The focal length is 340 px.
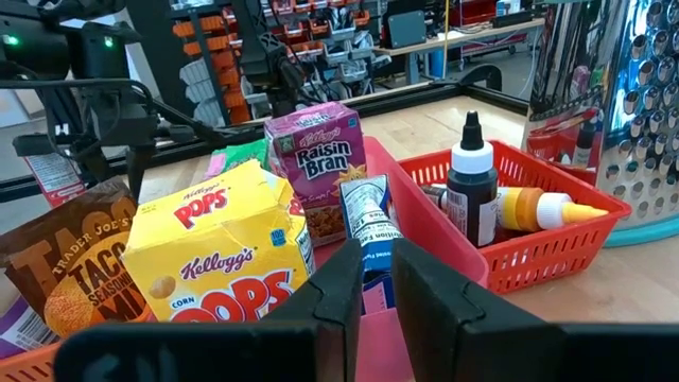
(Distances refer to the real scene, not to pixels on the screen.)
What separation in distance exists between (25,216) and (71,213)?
1.599ft

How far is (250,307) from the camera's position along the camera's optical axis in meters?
0.15

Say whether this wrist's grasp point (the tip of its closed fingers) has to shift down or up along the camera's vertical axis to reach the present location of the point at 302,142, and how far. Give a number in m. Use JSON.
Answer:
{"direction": "up", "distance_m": 0.055}

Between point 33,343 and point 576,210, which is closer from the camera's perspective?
point 33,343

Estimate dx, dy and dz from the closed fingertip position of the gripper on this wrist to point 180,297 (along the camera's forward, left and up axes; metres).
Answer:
(0.030, 0.075, -0.025)

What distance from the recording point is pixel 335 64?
2.16 metres

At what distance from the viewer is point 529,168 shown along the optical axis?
0.29 meters

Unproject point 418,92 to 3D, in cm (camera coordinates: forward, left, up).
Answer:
(69.8, -16.0, 20.2)

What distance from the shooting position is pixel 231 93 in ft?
8.20

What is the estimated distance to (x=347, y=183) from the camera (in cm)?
25.4

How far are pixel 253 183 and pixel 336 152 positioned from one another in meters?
0.13

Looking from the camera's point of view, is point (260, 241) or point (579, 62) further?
point (579, 62)

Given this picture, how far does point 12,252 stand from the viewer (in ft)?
0.53

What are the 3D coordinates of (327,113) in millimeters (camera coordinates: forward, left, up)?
(273, 10, 63)

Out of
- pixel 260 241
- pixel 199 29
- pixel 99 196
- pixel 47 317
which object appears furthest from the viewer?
pixel 199 29

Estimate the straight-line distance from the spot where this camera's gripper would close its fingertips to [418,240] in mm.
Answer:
178

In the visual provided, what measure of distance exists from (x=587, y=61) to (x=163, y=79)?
10.198 feet

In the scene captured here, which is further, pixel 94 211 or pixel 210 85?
pixel 210 85

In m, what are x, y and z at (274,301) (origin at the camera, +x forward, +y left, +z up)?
(0.151, 0.029, -0.048)

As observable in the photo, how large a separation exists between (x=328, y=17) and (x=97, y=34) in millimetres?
1853

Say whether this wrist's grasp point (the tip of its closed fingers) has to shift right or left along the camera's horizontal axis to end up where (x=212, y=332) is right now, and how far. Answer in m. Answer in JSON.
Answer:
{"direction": "left", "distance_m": 0.024}

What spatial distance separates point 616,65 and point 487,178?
0.368ft

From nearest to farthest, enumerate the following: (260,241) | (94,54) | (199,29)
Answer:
(260,241) < (94,54) < (199,29)

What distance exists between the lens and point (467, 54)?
3.33 meters

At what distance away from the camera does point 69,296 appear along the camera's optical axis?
0.18m

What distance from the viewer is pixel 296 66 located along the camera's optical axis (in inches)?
25.94

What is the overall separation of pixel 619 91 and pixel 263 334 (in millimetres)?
289
